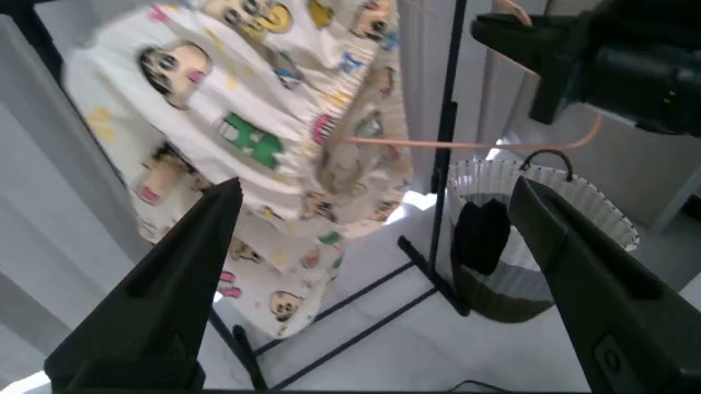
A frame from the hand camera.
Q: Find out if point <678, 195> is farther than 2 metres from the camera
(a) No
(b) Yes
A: (a) No
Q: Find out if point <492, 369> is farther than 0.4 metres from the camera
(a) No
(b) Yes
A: (b) Yes
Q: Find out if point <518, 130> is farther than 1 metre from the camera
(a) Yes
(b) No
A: (a) Yes
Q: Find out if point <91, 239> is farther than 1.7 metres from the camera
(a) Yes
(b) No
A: (b) No
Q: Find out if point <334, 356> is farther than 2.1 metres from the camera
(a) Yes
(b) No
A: (b) No
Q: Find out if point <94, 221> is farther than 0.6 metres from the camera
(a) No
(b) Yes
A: (b) Yes
